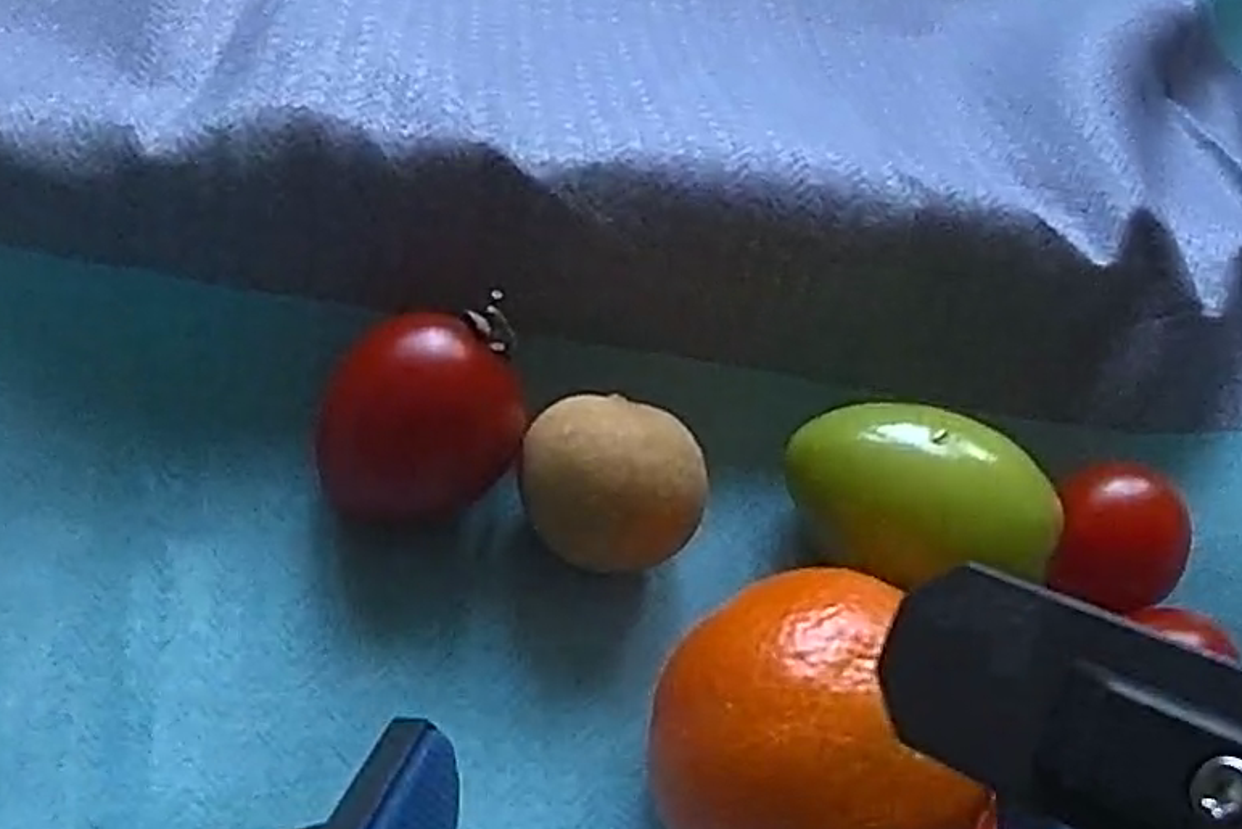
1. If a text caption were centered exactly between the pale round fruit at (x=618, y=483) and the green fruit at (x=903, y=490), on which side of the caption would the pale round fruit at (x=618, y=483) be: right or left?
left
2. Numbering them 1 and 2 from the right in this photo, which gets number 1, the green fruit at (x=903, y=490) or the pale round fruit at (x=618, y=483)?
the green fruit
